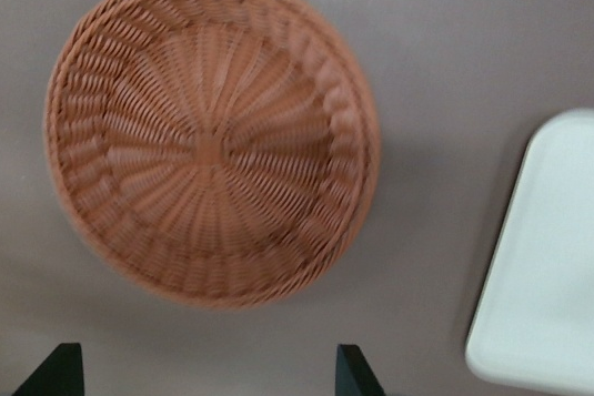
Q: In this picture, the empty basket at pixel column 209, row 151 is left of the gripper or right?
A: left
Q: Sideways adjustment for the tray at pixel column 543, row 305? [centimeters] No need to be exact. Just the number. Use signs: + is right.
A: 30
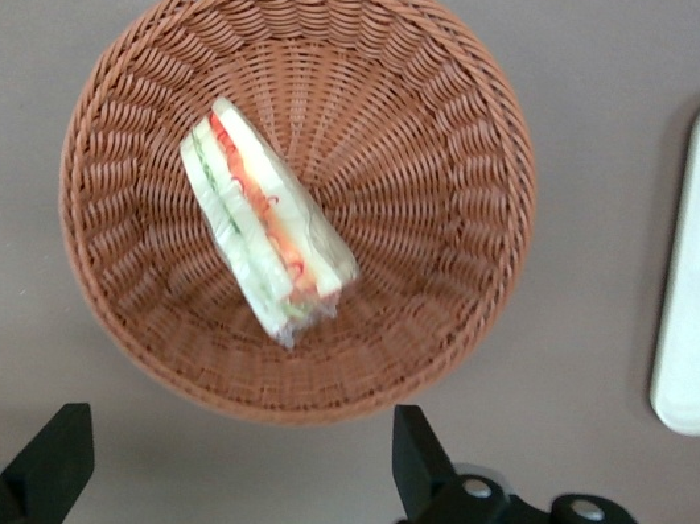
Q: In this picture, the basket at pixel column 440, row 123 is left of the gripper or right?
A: right
